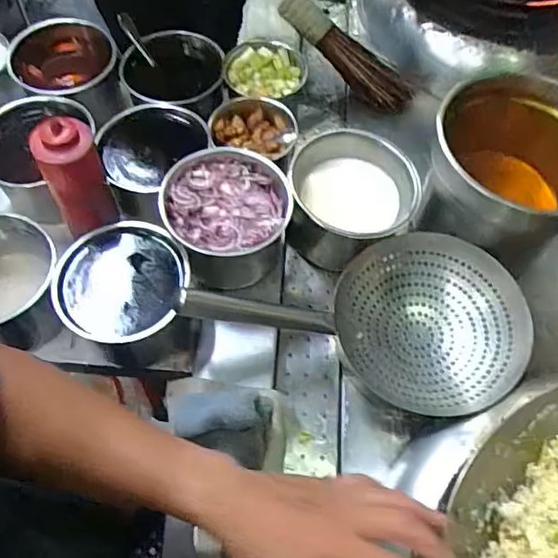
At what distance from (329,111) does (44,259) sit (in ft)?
1.835

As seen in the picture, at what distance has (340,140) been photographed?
78.4cm

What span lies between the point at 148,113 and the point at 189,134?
6.7 cm

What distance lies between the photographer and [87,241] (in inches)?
25.85

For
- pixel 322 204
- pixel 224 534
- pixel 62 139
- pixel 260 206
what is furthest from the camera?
pixel 322 204

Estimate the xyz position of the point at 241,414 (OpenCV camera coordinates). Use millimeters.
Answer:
(-38, 138, 541)

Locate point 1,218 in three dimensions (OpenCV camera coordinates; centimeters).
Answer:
(-34.9, -7.5, 67.1)

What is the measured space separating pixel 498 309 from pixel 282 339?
290mm

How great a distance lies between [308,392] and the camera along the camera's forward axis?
2.320ft

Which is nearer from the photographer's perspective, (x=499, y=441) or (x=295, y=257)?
(x=499, y=441)

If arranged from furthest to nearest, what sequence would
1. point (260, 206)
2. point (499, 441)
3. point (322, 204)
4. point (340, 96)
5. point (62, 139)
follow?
point (340, 96)
point (322, 204)
point (260, 206)
point (62, 139)
point (499, 441)

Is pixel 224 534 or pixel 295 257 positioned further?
pixel 295 257

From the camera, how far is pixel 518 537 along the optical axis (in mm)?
514

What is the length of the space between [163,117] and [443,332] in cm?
50.9

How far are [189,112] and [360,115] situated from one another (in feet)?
1.094

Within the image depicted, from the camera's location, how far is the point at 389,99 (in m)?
0.955

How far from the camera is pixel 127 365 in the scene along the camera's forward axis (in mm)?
687

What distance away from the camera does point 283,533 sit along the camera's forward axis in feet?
1.183

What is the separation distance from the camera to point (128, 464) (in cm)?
38.2

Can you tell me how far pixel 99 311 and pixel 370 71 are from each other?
2.083ft

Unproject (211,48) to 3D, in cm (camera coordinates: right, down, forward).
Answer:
(-11.2, -38.3, 89.3)

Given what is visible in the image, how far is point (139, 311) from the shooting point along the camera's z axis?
62.7cm

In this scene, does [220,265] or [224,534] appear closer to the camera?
[224,534]
